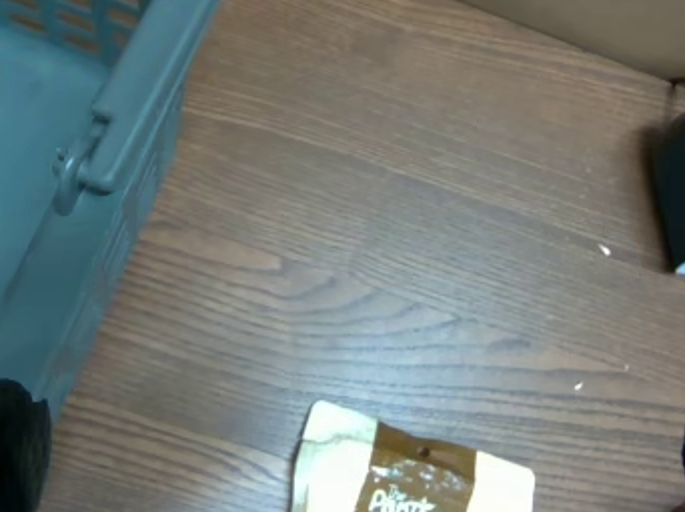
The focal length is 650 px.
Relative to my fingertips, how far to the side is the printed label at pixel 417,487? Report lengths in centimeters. right by 4.1 centimeters
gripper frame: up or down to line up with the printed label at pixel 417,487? down
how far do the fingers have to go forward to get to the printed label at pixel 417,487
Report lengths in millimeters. 211 millimeters
